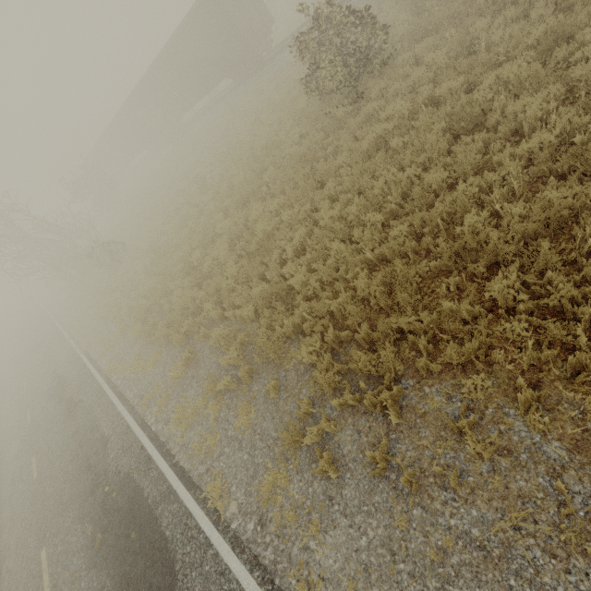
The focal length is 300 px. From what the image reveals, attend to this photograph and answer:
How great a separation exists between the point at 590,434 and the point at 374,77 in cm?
1137

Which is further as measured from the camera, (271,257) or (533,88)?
(271,257)

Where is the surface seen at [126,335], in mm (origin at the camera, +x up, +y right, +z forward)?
(-1712, -7182, 12594)

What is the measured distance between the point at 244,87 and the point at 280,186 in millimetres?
16588

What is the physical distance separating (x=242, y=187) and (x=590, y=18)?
10.2m

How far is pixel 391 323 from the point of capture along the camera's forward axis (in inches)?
195

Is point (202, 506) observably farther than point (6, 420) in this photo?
No

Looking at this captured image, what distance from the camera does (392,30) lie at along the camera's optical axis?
10.4 m

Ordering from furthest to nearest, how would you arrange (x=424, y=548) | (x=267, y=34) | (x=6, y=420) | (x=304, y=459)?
(x=267, y=34)
(x=6, y=420)
(x=304, y=459)
(x=424, y=548)

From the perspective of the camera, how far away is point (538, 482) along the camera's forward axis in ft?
10.2

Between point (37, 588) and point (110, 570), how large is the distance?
311cm

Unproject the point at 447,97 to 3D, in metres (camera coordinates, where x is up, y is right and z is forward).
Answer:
(4.76, 3.65, 7.09)

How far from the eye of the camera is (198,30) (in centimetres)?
1922

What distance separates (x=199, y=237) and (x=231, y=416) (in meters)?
7.87

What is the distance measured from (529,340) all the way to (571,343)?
391mm

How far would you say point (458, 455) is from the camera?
12.0 ft

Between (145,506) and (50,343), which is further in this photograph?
(50,343)

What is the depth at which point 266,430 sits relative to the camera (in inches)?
221

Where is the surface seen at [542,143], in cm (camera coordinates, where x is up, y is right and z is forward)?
(266, 433, 518)

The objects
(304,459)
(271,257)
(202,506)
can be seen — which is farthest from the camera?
(271,257)

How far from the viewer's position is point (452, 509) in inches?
135

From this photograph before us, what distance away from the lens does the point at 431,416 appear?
159 inches

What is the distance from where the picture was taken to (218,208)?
12.3 m
